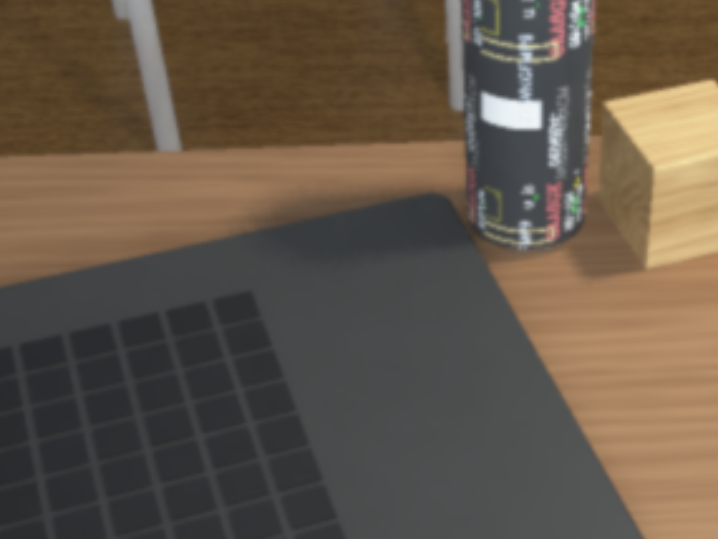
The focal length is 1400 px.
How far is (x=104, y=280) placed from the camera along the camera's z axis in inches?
23.70

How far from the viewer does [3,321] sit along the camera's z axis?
58.7cm

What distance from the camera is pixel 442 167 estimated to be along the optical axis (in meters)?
0.669

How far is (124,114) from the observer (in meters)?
1.911

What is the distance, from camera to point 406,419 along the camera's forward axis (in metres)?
0.526
